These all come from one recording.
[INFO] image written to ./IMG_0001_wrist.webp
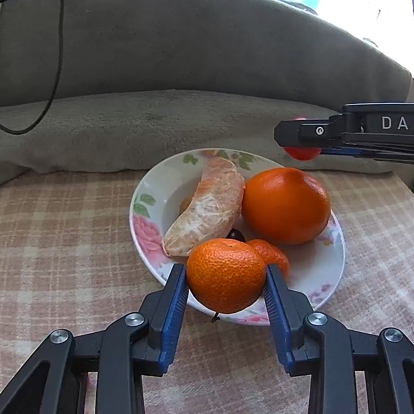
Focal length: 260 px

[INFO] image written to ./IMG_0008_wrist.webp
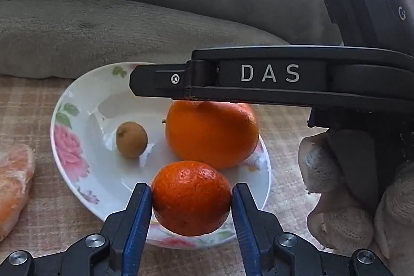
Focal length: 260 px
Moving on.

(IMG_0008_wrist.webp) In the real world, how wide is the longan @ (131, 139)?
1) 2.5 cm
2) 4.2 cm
1)

